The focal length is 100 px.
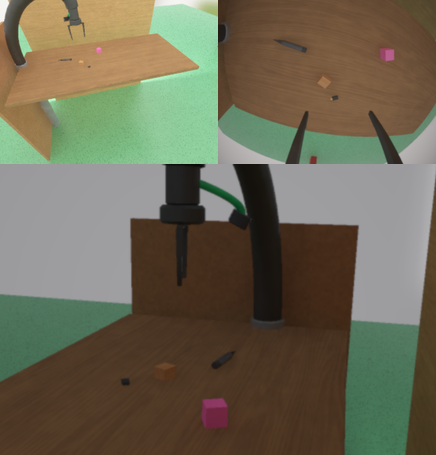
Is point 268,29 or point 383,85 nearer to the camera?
point 268,29

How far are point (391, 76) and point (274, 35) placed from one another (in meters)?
0.419

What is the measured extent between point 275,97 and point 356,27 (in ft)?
1.211

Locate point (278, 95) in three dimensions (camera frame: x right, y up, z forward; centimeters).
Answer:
(-18.5, -5.1, 33.8)

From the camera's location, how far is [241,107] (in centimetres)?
37.4

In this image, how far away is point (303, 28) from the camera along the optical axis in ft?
0.803

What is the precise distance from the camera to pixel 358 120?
39.5 cm

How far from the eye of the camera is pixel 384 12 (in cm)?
21.5

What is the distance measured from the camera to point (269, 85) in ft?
1.044

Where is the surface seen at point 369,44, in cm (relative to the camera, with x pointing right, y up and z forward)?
(12.6, 11.3, 26.3)

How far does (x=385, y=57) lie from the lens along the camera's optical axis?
248mm

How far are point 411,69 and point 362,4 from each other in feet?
0.993

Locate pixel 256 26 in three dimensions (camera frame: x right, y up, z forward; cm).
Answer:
(-22.8, 18.5, 22.7)

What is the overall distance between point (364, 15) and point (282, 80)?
13.07 inches

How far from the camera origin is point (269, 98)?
34.4cm

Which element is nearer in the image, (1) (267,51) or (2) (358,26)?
(2) (358,26)

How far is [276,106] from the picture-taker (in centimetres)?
36.1

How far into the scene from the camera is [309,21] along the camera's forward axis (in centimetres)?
23.6

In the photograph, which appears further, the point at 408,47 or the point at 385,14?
the point at 408,47

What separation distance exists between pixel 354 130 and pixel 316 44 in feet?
1.343

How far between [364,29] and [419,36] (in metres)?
0.252
